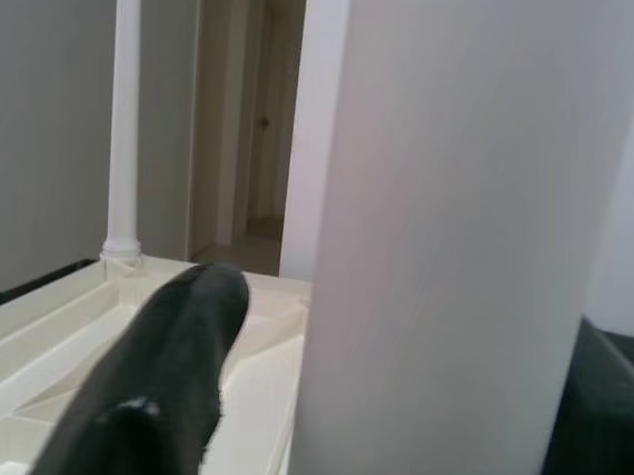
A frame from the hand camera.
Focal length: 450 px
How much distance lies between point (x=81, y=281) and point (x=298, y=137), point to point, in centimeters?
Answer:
approx 35.0 centimeters
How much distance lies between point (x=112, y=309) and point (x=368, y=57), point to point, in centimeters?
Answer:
approx 55.0 centimeters
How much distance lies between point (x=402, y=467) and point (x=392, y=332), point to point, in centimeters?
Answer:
approx 1.9 centimeters
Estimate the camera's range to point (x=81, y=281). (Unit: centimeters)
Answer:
Approximately 52.6 centimeters.
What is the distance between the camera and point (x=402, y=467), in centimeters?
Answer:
Estimated at 6.3 centimeters.
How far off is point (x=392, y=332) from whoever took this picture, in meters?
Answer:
Point (x=392, y=332) sits about 0.061 meters away.
